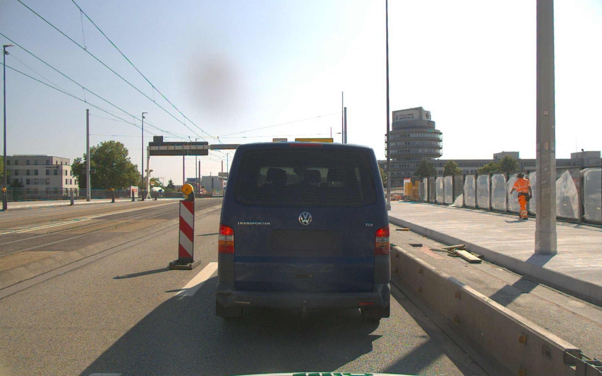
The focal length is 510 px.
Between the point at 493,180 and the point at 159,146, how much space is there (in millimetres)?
61796

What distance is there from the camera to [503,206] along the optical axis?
2340 centimetres

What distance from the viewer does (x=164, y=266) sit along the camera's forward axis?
940 cm

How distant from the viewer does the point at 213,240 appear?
45.4 ft

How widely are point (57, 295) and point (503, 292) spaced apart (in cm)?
641

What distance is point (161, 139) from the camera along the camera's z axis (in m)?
78.2

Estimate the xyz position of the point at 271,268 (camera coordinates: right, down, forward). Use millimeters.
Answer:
(-339, 778, 4943)

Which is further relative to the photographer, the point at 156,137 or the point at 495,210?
the point at 156,137

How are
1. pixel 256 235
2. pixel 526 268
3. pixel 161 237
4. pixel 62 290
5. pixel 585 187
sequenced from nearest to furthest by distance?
pixel 256 235, pixel 62 290, pixel 526 268, pixel 161 237, pixel 585 187

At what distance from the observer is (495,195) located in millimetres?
24875

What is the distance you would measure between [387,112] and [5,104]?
31.2 meters

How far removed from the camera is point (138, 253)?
11.1 metres

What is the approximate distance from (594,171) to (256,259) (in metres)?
15.3

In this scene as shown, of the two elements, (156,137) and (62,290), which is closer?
(62,290)

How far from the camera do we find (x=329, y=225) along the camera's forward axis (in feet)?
16.4

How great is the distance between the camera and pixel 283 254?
16.3ft

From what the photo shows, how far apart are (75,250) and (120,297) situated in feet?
12.8

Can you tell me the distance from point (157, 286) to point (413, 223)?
43.0ft

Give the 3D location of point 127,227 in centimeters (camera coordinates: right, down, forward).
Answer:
(-552, 126, 1566)

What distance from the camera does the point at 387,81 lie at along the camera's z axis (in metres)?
28.4

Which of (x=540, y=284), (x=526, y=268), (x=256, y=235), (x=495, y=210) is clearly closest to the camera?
(x=256, y=235)

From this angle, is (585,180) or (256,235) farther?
(585,180)

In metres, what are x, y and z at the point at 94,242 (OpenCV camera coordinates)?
(-4.83, 1.25, 11.57)
